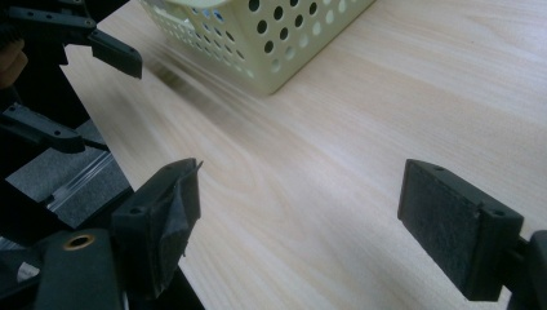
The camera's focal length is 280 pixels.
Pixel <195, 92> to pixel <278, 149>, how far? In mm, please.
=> 110 millimeters.
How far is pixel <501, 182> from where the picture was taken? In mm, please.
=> 138 millimeters.
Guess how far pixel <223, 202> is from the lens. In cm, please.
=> 18.2 centimeters.
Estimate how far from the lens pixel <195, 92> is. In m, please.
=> 0.253 meters.
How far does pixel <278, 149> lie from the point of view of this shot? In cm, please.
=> 19.1 centimeters.
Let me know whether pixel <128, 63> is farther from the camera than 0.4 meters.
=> No.
